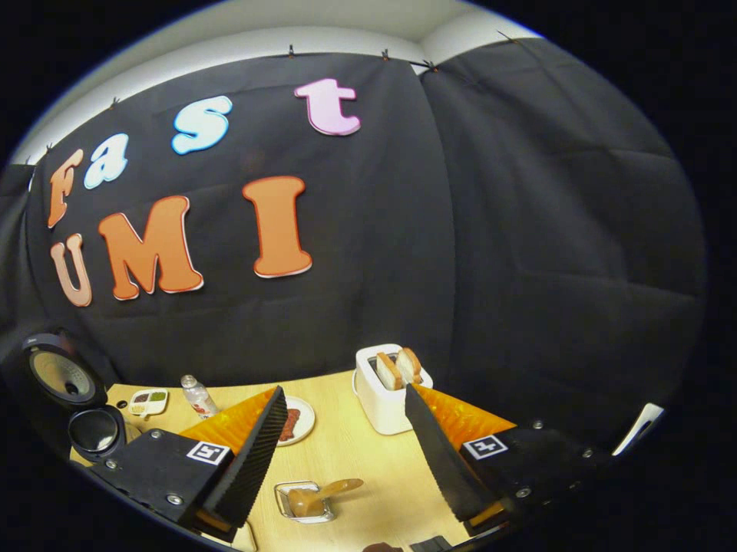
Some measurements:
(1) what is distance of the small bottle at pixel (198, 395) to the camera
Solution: approx. 382 millimeters
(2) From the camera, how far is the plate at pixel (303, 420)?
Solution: approx. 470 millimeters
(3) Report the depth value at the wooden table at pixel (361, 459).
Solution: approx. 351 millimeters
